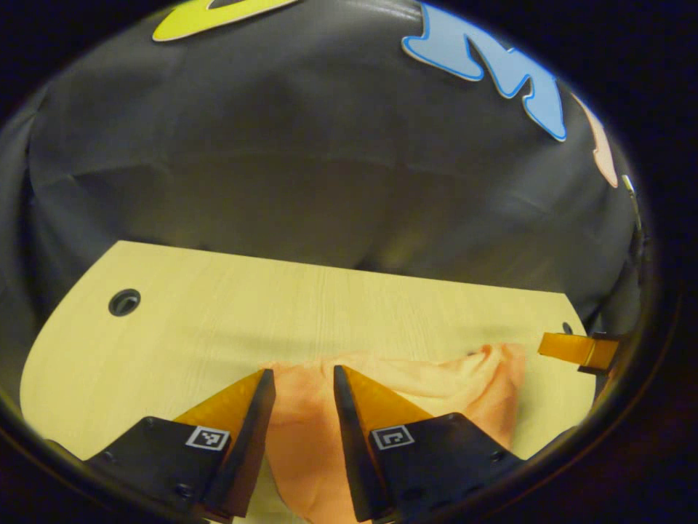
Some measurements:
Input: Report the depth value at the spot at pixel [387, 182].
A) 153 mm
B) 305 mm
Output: B)
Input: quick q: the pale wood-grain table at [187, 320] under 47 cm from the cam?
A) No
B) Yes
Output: B)
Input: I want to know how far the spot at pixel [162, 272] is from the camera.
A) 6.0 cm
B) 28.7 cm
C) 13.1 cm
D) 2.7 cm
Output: B)
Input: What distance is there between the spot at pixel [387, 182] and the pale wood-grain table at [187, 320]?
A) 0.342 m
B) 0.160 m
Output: A)
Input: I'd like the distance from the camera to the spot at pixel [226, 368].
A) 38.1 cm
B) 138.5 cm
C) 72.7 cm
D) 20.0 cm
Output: D)
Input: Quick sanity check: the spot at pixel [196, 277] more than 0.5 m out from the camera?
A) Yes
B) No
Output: B)
